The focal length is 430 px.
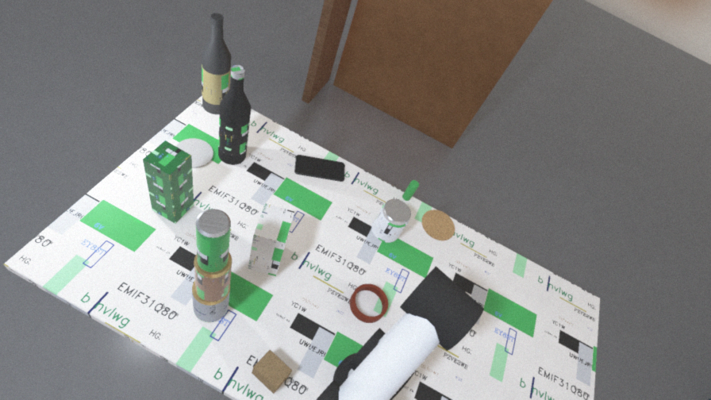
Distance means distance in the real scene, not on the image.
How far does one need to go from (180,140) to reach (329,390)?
2.709 feet

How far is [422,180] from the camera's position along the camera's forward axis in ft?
7.898

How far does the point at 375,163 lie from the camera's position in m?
2.383

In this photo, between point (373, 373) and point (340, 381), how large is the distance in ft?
0.901

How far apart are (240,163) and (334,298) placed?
46.3 cm

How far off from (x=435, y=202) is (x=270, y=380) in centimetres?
162.9

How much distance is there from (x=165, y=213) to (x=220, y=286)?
0.329 meters

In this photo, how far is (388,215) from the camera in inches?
43.86

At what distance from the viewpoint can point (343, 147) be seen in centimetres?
238.9

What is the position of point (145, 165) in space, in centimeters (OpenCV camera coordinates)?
(-44.6, -7.3, 91.8)

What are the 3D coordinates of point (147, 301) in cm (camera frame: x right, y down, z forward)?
(-45.0, 21.9, 93.8)

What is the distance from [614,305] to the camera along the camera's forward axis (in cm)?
226.9

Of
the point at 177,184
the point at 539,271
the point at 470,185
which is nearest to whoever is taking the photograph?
the point at 177,184

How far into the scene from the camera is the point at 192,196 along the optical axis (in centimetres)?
106.2

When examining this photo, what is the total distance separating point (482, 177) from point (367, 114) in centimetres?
77.8

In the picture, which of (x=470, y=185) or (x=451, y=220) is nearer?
(x=451, y=220)

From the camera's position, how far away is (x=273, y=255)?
970mm

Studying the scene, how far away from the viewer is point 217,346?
92.4 centimetres

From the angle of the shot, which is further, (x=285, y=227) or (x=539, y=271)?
(x=539, y=271)

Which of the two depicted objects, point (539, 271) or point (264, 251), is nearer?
point (264, 251)

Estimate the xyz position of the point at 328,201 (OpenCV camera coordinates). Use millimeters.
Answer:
(-77, 3, 1219)

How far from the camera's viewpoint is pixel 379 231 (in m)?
1.162

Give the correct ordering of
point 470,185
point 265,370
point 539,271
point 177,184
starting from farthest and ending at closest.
1. point 470,185
2. point 539,271
3. point 177,184
4. point 265,370
